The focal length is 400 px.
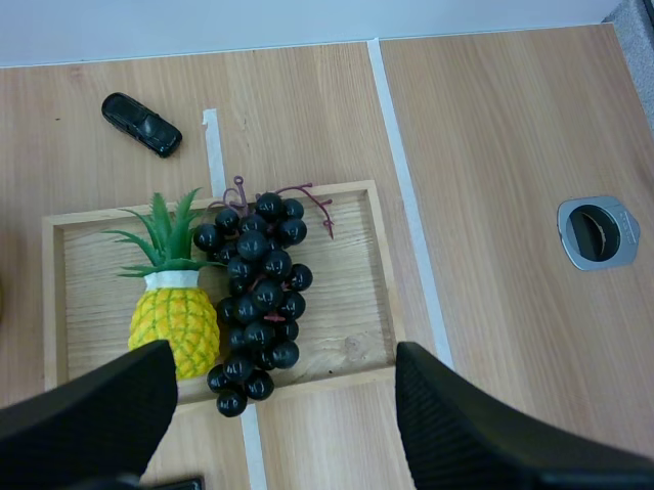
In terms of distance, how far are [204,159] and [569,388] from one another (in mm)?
376

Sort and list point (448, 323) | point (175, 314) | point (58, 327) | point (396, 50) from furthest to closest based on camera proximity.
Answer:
point (396, 50) → point (448, 323) → point (58, 327) → point (175, 314)

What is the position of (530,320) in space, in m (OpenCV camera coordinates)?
(0.180, 0.067, 0.347)

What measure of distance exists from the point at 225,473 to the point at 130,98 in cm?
31.2

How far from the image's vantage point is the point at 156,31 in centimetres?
34.2

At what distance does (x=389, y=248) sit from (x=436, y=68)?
0.633 feet

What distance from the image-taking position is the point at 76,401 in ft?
0.243

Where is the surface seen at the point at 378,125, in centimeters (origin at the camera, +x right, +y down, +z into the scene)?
(4.8, -11.3, 37.4)

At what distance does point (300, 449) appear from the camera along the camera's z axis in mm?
305

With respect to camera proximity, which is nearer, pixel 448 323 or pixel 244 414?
pixel 244 414

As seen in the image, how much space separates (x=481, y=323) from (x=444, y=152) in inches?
6.33

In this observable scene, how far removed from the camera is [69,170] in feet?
1.101

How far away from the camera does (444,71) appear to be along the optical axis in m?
0.395

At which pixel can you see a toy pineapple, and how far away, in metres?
(173,325), 0.254 metres

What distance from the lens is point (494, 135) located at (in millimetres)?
384

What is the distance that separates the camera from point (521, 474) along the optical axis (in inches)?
2.08

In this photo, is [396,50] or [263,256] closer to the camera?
[263,256]

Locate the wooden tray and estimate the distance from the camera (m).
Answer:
(354, 296), 0.328 m

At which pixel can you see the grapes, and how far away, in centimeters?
(256, 296), 26.7 centimeters

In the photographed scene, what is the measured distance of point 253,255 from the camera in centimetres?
26.5
